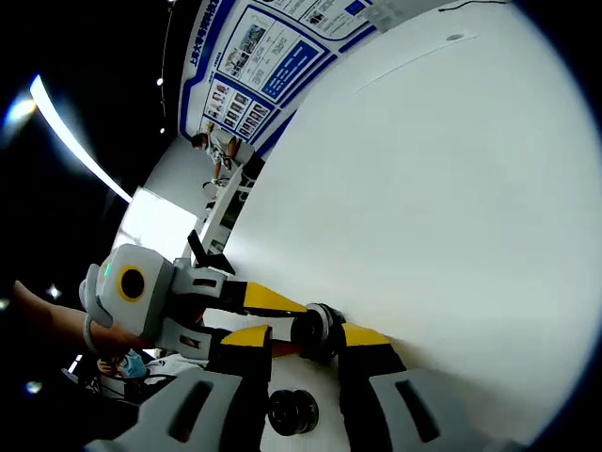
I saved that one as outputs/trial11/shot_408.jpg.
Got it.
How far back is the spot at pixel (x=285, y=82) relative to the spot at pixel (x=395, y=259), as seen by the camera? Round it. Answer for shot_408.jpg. about 1.8 m
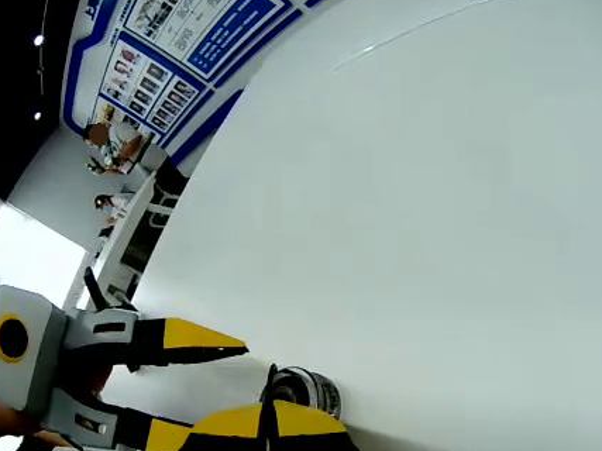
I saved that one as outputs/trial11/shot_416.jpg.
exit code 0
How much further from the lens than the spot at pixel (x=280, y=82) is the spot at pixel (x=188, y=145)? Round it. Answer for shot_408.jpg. about 1.6 m
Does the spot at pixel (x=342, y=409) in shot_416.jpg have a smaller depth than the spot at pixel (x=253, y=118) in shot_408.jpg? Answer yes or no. yes
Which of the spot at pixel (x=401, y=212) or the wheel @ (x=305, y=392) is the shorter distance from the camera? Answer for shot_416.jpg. the wheel @ (x=305, y=392)
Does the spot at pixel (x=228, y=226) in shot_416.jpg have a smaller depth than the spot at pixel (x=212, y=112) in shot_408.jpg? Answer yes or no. yes
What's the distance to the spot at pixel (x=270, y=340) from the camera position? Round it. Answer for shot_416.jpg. about 0.2 m
